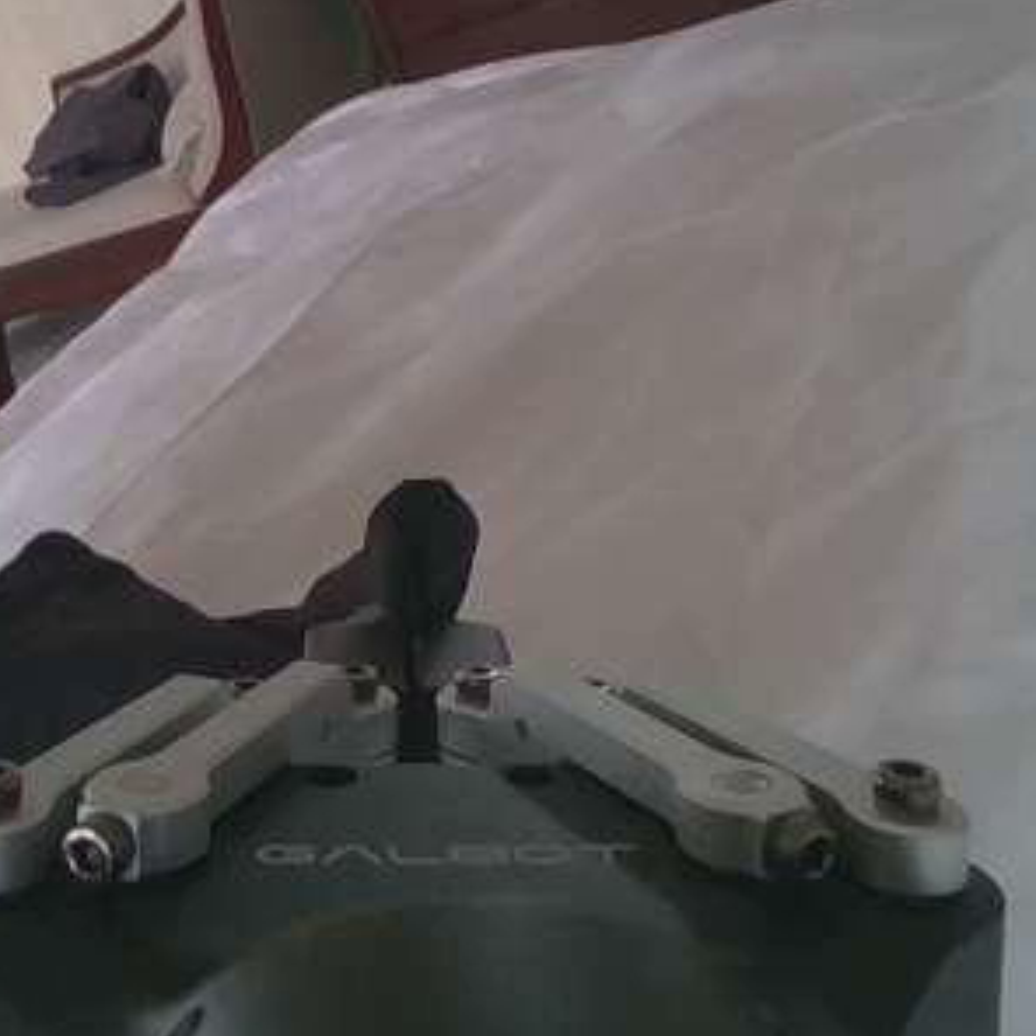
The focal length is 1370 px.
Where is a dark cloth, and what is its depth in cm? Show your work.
Position in the image: (103, 138)
Endpoints: (24, 168), (165, 106)
Size in pixels = sqrt((165 - 24)**2 + (168 - 106)**2) = 154 px
Real size ~ 39.5 cm
Distance from the camera = focal length * real size / size in pixels = 1370 * 39.5 / 154 = 351.4 cm
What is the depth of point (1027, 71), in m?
0.75
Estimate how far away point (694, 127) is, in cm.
87.6
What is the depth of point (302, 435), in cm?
67.0
